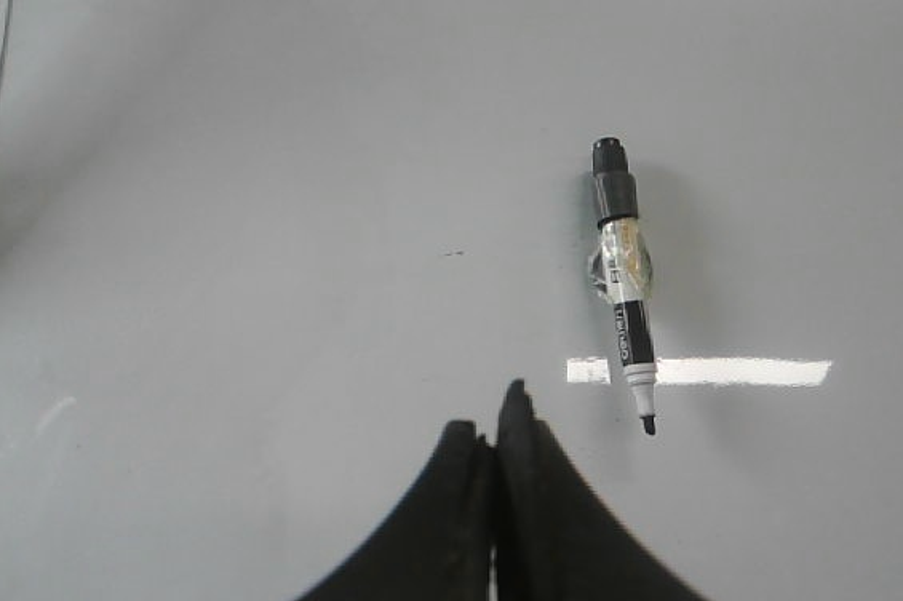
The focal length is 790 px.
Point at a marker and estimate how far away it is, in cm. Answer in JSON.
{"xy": [624, 275], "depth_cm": 34.9}
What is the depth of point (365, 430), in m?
0.363
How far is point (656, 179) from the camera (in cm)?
38.4
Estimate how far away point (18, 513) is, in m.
0.356
